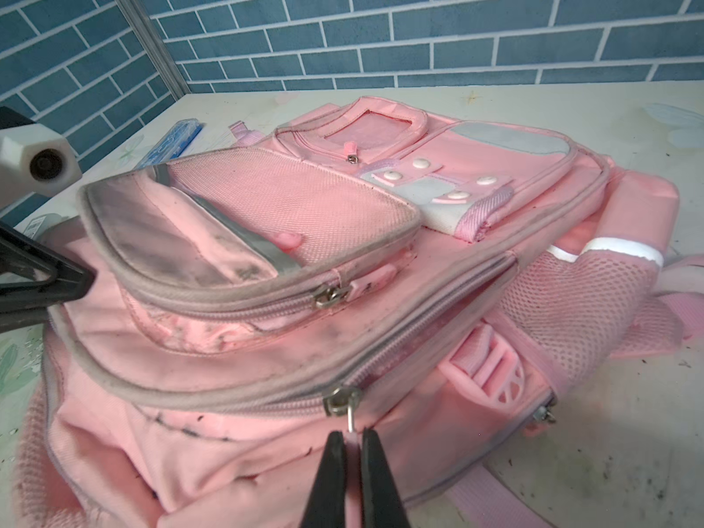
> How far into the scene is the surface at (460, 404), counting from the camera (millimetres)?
132 millimetres
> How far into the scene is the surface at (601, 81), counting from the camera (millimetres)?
414 millimetres
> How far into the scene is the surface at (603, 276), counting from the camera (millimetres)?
160 millimetres
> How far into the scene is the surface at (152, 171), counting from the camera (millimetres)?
220 millimetres
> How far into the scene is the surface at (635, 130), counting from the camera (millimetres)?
324 millimetres
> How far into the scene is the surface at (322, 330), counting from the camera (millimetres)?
119 millimetres
